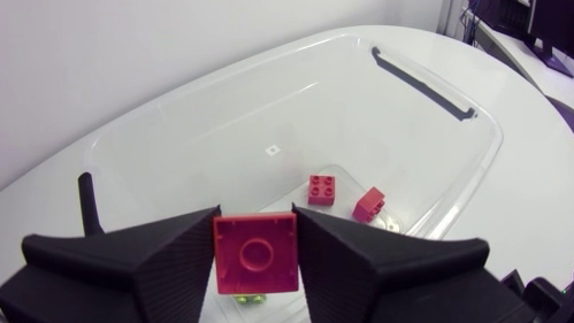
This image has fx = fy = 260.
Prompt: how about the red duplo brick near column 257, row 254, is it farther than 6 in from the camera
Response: No

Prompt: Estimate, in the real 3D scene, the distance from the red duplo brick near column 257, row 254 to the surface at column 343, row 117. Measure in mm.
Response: 243

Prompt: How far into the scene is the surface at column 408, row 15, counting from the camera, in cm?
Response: 88.8

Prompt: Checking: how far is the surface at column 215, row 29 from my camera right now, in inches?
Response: 18.8

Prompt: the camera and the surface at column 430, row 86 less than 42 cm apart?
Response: Yes

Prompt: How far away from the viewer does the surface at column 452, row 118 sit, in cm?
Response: 19.9

